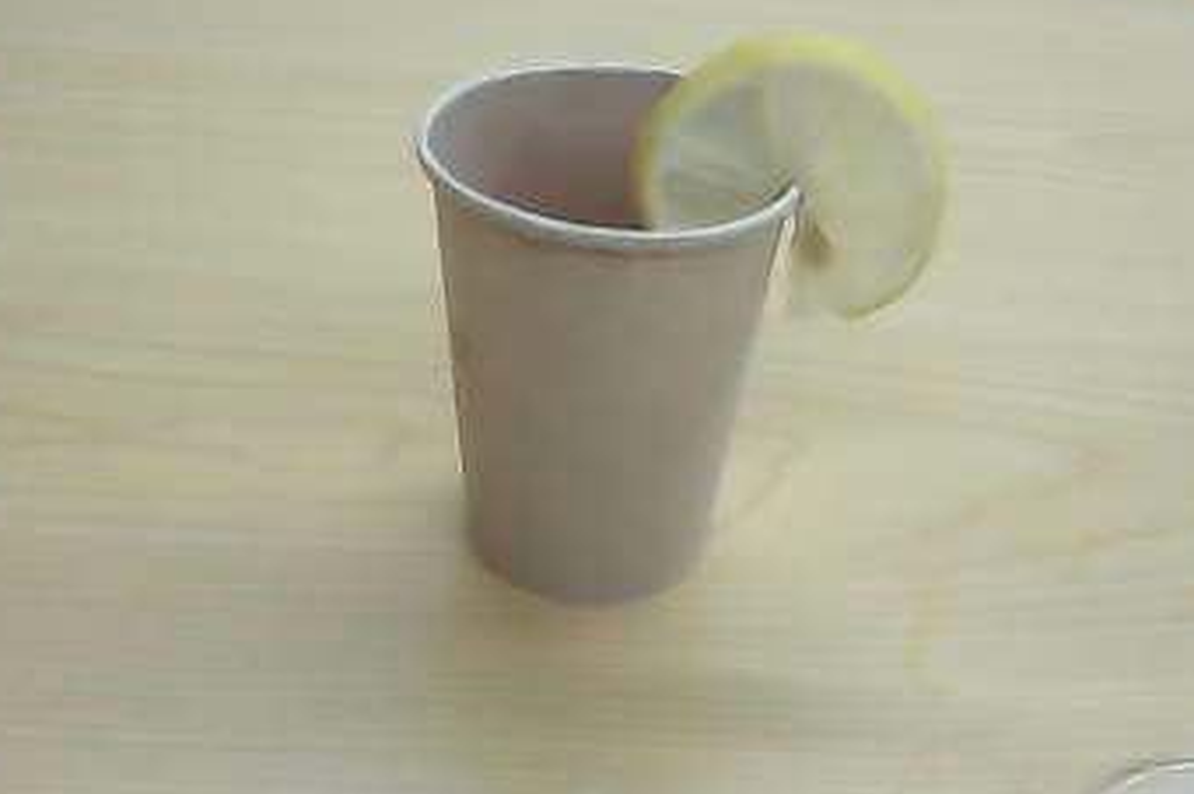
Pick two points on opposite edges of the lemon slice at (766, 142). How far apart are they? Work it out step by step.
Actual size ≈ 5.6 cm
Edge pixels: (669, 91), (936, 231)
Apparent size = √((936 − 669)² + (231 − 91)²) = 301 px
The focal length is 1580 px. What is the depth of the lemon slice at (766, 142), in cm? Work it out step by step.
Distance from the camera = focal length × actual size / apparent size = 1580 × 5.6 / 301 = 29.4 cm
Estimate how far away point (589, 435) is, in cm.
30.0
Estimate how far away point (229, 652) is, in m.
0.309
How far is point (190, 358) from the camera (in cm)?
39.5
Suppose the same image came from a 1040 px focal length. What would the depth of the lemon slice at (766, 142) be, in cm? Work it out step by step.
Distance from the camera = focal length × actual size / apparent size = 1040 × 5.6 / 301 = 19.3 cm
